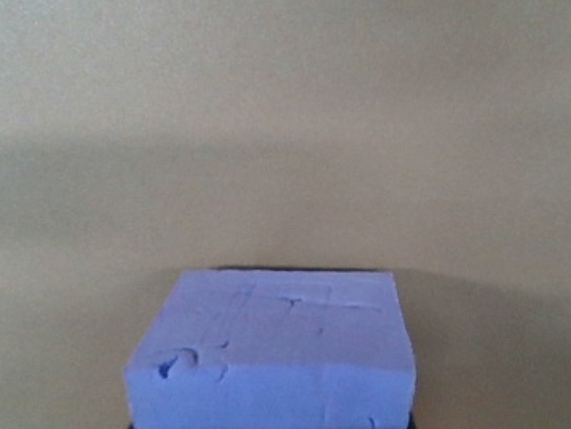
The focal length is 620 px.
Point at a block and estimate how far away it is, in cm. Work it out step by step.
Position in the image: (283, 361)
Opposite edges: (129, 362), (412, 359)
Span in pixels = √((412 − 129)² + (362 − 359)²) = 283 px
Real span ≈ 5.8 cm
Distance = focal length × real span / span in pixels = 620 × 5.8 / 283 = 12.7 cm
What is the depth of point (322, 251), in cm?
18.4
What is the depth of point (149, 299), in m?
0.196
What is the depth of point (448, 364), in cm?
18.9
